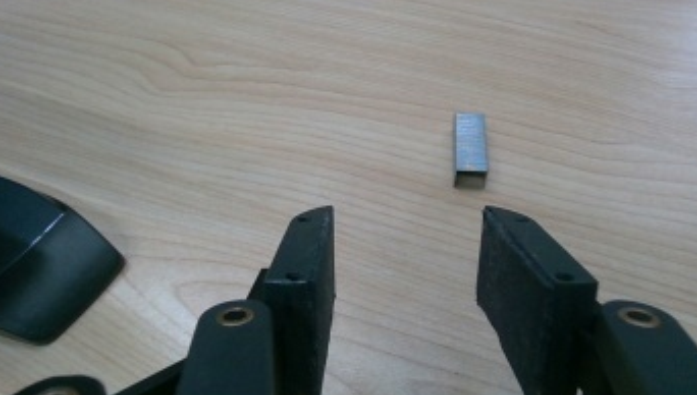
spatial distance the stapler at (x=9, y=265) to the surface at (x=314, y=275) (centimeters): 13.5
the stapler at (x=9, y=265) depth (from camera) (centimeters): 15.4
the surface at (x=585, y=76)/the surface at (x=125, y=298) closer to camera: surface at (x=125, y=298)
